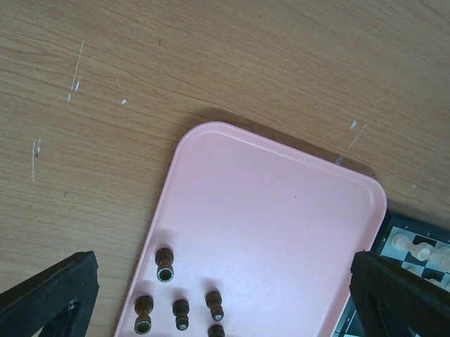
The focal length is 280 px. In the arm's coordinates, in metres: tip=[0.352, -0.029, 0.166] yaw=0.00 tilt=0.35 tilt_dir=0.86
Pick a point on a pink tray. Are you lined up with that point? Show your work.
Pink tray: pixel (263, 221)
Going straight down, the gripper lands at: (184, 180)
Error right in the picture ~ 0.074 m
Error up in the picture ~ -0.044 m
Picture right, in the arm's axes = (cos(yaw), sin(yaw)) = (cos(0.00), sin(0.00)) = (1.000, 0.000)
Picture up, in the arm's axes = (-sin(yaw), cos(yaw)) = (0.000, 1.000)
Move = error right * picture right + error up * picture up = 0.074 * (1.000, 0.000) + (-0.044) * (0.000, 1.000) = (0.074, -0.044) m
Target = tip + move = (0.352, -0.029) + (0.074, -0.044) = (0.426, -0.073) m
Length of the move = sqrt(0.074**2 + (-0.044)**2) = 0.086 m
Lined up (within 0.02 m)? 0.086 >= 0.02, so no
